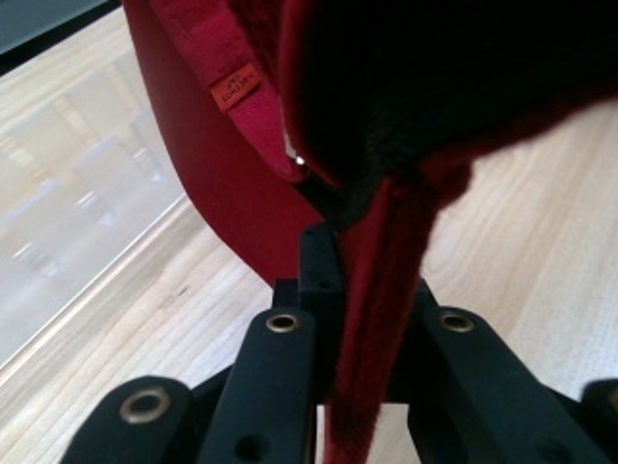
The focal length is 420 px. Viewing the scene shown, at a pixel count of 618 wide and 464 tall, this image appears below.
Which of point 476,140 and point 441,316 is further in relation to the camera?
point 441,316

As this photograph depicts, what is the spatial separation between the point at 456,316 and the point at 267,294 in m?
0.26

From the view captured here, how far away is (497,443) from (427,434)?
0.090ft

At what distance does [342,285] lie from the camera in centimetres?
8.4

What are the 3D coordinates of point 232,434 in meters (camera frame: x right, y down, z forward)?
(-0.009, 0.025, 0.051)

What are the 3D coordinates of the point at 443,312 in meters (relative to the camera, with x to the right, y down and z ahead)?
(0.025, 0.015, 0.079)

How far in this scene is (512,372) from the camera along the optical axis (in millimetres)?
63

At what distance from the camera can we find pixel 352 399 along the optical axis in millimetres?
76

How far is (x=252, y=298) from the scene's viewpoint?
327mm

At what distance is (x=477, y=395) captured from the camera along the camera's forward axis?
0.190 ft

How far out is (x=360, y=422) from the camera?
0.08 m

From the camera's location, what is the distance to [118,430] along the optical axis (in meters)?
0.05

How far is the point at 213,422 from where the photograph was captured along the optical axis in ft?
0.17

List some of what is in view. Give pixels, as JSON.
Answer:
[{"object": "clear tray", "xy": [18, 269]}, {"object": "red cloth", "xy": [223, 182]}]

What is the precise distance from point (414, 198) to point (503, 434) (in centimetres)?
3.2

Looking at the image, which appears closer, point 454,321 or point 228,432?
point 228,432
